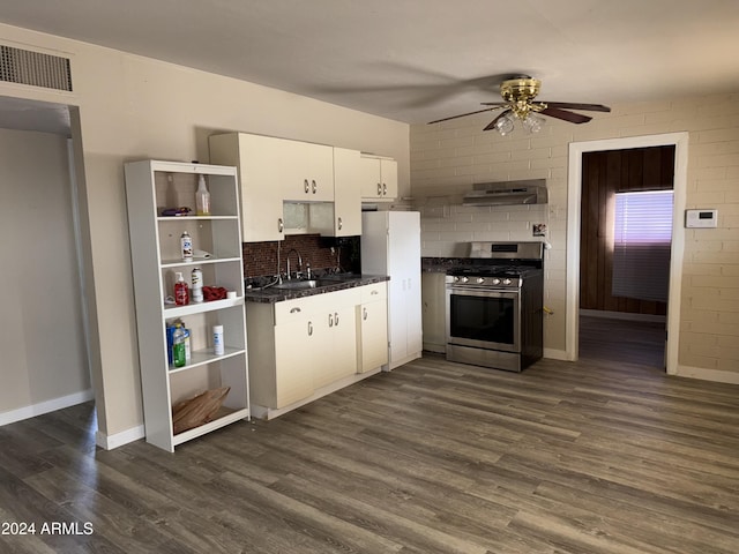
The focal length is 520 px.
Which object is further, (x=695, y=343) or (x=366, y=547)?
(x=695, y=343)

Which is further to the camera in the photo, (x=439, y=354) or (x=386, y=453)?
(x=439, y=354)

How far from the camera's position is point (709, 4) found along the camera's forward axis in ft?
8.39

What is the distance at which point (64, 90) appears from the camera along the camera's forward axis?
9.94ft

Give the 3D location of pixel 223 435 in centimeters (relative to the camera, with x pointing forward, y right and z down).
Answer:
(357, -100, 109)

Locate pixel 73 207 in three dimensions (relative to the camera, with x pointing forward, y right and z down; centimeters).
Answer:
(429, -244, -58)

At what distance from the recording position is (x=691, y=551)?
7.48ft

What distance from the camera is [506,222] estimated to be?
18.1 feet

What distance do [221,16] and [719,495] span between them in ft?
11.8

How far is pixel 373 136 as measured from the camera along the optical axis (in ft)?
17.8

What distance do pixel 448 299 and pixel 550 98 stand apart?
209cm

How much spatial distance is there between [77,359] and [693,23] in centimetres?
491

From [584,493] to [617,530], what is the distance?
12.9 inches

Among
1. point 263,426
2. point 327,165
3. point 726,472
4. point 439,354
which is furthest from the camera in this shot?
point 439,354

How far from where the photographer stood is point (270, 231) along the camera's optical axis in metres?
3.94

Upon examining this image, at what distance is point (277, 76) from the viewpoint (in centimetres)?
388

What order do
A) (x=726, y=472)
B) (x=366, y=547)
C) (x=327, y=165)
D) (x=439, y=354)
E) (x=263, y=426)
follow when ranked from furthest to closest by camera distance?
(x=439, y=354), (x=327, y=165), (x=263, y=426), (x=726, y=472), (x=366, y=547)

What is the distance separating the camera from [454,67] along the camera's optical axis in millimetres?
3623

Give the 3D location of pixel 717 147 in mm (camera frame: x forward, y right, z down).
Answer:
(4477, 2993, -1117)

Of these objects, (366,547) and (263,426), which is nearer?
(366,547)

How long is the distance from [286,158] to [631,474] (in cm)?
313

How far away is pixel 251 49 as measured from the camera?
3.22m

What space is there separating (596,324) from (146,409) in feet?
18.8
